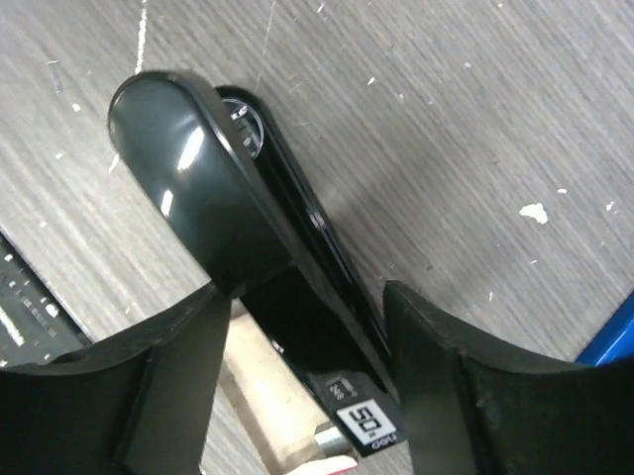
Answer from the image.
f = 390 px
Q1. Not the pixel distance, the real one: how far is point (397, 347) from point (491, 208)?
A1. 7 centimeters.

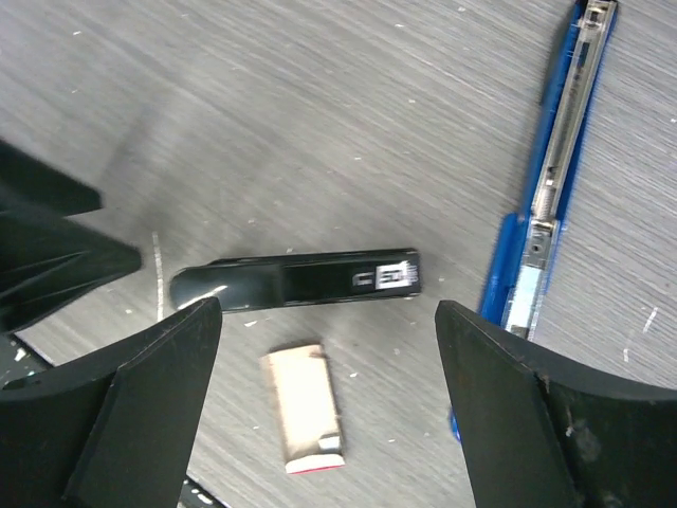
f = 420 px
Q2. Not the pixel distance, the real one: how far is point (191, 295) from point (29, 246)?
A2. 8 centimeters.

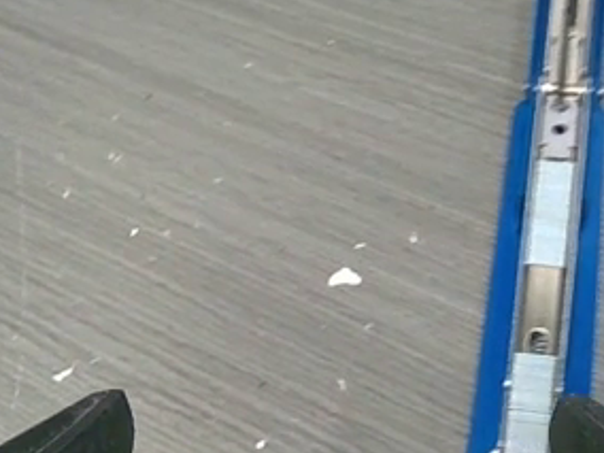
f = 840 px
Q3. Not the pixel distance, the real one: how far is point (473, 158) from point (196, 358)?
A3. 12 centimeters.

